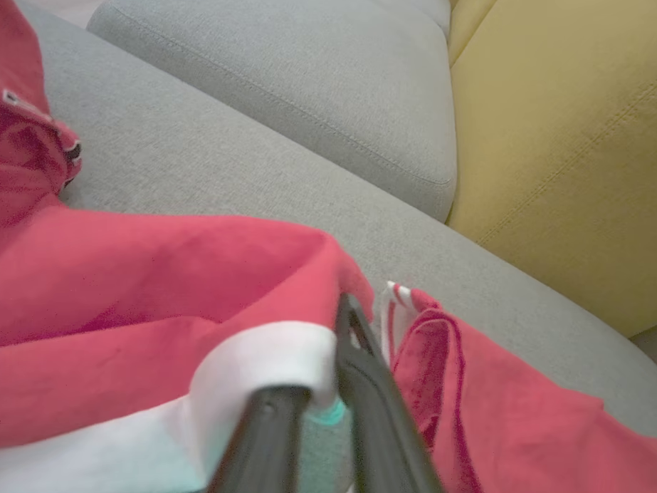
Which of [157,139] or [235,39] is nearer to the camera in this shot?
[157,139]

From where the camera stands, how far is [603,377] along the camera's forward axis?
301 mm

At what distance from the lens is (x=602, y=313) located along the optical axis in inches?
18.43

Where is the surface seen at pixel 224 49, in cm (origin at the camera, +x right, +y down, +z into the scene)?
(-13.6, -25.7, 47.2)

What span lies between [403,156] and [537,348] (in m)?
0.306

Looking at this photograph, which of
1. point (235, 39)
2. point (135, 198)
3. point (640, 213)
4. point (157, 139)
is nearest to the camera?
point (135, 198)

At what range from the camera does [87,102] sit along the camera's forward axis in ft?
0.824

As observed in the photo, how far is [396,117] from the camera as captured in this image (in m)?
0.541

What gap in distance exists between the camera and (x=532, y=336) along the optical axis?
29.2cm

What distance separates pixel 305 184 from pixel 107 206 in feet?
0.474

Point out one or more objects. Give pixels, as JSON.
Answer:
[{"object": "white hem", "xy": [249, 359]}]

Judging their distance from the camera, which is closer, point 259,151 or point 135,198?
point 135,198

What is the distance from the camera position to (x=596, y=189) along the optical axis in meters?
0.390

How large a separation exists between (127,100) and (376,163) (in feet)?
0.986

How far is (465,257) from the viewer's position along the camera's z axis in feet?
1.083

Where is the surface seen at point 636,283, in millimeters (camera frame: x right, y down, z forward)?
(381, 45, 430)

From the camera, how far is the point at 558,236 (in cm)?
42.9

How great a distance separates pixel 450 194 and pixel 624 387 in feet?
0.989
